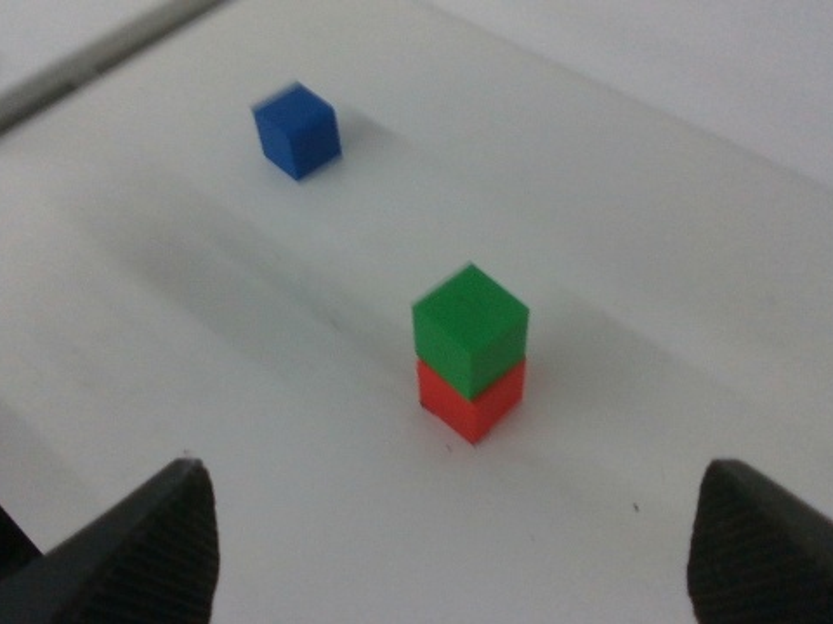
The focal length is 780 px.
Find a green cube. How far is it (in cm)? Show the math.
Pixel: (467, 318)
Edges: (432, 291), (510, 369)
Size in the image = √((510 - 432)² + (369 - 291)²) = 110 px
Actual size ≈ 7.0 cm
Depth = focal length · actual size / size in the image = 780 · 7.0 / 110 = 49.6 cm
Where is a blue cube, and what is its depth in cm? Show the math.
Pixel: (297, 127)
Edges: (277, 95), (319, 167)
Size in the image = √((319 - 277)² + (167 - 95)²) = 83 px
Actual size ≈ 6.7 cm
Depth = focal length · actual size / size in the image = 780 · 6.7 / 83 = 63.0 cm
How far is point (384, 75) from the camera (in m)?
0.75
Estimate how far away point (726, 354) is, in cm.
55.3
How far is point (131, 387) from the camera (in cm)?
55.6
